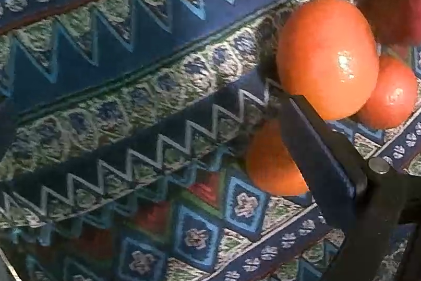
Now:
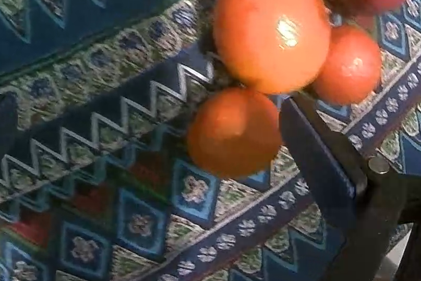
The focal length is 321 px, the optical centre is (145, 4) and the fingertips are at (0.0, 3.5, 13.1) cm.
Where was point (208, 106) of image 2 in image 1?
[263, 128]
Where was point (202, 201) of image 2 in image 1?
[251, 216]
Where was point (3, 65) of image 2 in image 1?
[70, 87]
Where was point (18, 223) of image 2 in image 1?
[79, 239]
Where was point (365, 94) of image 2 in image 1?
[402, 120]
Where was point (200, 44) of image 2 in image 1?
[259, 70]
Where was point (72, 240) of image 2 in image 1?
[131, 254]
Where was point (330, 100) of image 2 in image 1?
[370, 125]
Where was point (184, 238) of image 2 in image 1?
[233, 250]
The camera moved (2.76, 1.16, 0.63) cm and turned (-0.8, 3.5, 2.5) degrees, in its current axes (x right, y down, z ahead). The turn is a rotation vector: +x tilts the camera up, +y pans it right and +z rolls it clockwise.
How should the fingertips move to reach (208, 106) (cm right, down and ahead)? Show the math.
Match in image 1: (263, 128)
Lens distortion: too large to triangulate
Estimated depth ~ 14.3 cm
Right of the camera ~ 2.9 cm
Down from the camera ~ 4.8 cm
From the fingertips = (right, down, depth) - fingertips = (2.9, 4.8, 14.3) - (0.0, 3.5, 13.1) = (2.9, 1.3, 1.2) cm
Would the fingertips close on that exact spot? maybe
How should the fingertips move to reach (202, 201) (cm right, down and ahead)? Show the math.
Match in image 1: (251, 216)
Lens distortion: too large to triangulate
Estimated depth ~ 15.2 cm
Right of the camera ~ 3.1 cm
Down from the camera ~ 10.9 cm
From the fingertips = (right, down, depth) - fingertips = (3.1, 10.9, 15.2) - (0.0, 3.5, 13.1) = (3.1, 7.4, 2.1) cm
Would the fingertips close on that exact spot? no
